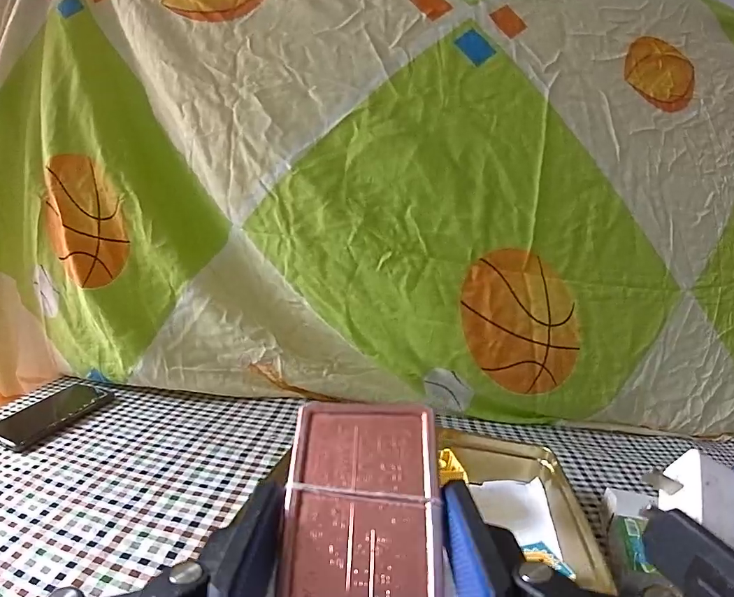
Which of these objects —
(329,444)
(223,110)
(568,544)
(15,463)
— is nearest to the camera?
(329,444)

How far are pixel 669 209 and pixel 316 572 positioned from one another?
22.16 inches

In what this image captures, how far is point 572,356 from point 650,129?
1.043 feet

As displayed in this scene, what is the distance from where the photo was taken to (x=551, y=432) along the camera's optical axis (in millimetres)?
477

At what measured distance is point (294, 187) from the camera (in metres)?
0.428

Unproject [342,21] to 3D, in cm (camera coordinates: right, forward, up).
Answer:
(-2.5, 40.7, 31.5)

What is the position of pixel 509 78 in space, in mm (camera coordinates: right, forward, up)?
(156, 420, 256)

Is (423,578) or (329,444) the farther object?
(329,444)

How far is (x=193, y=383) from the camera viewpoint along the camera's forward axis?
1.511ft

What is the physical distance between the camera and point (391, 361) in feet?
1.549

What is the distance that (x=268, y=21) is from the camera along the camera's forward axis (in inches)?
15.83

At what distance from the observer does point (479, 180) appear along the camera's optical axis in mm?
430

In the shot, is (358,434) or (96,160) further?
(96,160)

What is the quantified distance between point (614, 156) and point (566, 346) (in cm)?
24.0

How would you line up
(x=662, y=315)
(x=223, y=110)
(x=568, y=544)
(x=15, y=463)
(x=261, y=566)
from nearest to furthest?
1. (x=261, y=566)
2. (x=568, y=544)
3. (x=15, y=463)
4. (x=223, y=110)
5. (x=662, y=315)

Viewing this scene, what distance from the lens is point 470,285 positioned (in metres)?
0.443

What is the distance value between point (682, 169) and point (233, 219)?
1.842 feet

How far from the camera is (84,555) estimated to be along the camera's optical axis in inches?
7.21

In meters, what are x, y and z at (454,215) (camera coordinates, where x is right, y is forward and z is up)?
(0.090, 0.434, 0.088)

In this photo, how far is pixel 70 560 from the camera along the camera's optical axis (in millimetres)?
175

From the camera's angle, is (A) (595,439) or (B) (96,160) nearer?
(B) (96,160)

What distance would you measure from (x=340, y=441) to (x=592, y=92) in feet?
1.676

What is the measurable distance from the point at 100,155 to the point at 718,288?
0.805 metres
